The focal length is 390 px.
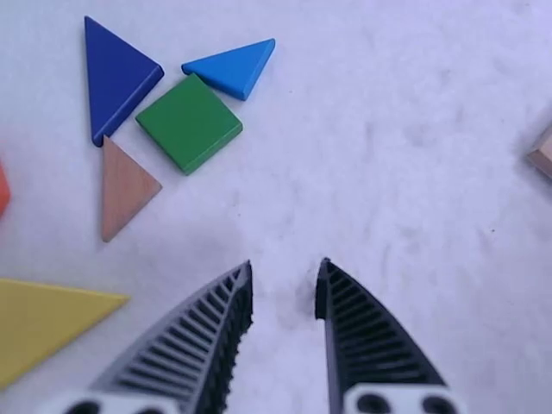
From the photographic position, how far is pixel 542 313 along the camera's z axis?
0.568 ft

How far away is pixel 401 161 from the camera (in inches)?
7.40

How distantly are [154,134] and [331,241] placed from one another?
0.315ft

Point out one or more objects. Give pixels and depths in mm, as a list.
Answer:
- light blue triangle (231,68): 191 mm
- green square (188,123): 183 mm
- dark blue triangle (116,72): 189 mm
- wooden triangle (125,185): 178 mm
- yellow triangle (43,320): 164 mm

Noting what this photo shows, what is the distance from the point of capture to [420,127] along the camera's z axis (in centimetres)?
19.2

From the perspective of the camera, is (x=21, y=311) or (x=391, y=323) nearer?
(x=391, y=323)

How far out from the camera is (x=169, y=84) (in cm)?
19.5

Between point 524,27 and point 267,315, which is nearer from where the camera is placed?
point 267,315

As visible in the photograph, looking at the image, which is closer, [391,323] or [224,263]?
[391,323]

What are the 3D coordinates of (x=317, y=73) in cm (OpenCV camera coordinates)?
(2.1, -6.9, 19.8)

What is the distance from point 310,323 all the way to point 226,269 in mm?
44

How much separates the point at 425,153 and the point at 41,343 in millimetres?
191

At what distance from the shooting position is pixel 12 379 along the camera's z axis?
0.160 metres

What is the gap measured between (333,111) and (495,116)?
0.080 m

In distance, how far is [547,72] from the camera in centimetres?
19.9

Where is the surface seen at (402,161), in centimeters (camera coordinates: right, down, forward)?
(6.1, -2.3, 18.8)

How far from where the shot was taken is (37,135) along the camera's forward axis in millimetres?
188

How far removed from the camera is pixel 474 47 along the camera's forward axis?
20.2cm
